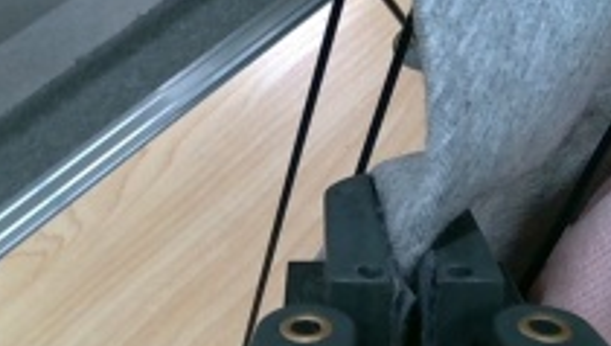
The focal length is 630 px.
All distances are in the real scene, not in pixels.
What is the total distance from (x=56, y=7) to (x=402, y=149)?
4.336 ft

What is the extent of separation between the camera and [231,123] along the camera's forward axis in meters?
0.401

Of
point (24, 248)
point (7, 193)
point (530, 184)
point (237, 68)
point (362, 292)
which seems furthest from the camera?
point (237, 68)

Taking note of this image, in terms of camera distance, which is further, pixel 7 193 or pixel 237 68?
pixel 237 68

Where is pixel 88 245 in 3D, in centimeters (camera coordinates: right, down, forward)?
(-12.3, 4.1, 36.1)

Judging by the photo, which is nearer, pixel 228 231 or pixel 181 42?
pixel 228 231

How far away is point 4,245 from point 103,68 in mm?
427

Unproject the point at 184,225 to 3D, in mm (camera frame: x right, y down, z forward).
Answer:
(-68, 30, 360)

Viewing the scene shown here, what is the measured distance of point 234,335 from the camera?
0.316 metres

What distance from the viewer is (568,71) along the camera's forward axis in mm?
99

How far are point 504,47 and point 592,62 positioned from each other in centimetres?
2.5

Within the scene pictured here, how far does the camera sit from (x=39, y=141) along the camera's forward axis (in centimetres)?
123.1

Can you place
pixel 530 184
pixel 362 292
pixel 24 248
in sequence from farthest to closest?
pixel 24 248 > pixel 530 184 > pixel 362 292

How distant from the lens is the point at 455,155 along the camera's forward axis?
0.301 ft

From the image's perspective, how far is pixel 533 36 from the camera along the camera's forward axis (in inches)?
3.66

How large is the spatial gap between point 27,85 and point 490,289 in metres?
1.396

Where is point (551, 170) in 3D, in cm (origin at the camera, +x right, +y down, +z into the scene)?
(6.0, -0.1, 15.2)

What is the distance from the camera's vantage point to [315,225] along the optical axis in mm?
347

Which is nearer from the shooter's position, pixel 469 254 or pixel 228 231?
pixel 469 254

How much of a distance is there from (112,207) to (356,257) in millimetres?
312

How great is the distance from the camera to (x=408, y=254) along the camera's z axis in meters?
0.094

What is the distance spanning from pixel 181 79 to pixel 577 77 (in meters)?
1.221

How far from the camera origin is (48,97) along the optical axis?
1.300m
